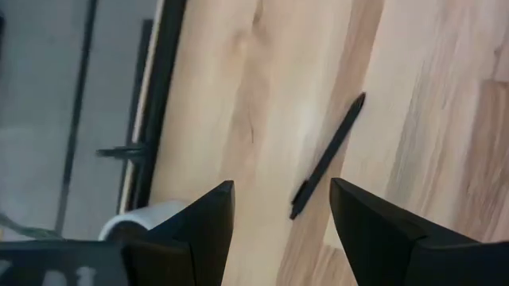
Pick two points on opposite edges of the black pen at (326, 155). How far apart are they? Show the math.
True span: about 14.5 cm
Opposite edges: (290, 217), (364, 93)
Span in the image = sqrt((364 - 290)^2 + (217 - 93)^2) = 144 px
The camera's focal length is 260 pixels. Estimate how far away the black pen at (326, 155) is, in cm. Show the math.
Distance = focal length * true span / span in the image = 260 * 14.5 / 144 = 26.2 cm
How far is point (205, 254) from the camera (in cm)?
6.9
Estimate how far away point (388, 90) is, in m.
0.24
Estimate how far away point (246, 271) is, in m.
0.29
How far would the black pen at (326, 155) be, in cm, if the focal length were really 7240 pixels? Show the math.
Distance = focal length * true span / span in the image = 7240 * 14.5 / 144 = 729.0 cm
